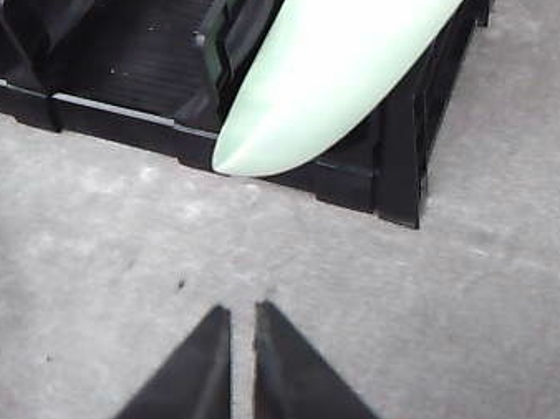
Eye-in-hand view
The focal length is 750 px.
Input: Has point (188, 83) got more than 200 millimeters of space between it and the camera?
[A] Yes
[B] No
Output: A
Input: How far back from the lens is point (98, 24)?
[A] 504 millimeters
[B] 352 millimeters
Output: B
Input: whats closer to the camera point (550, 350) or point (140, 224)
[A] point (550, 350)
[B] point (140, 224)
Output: A
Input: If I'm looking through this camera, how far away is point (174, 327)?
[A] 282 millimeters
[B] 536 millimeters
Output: A
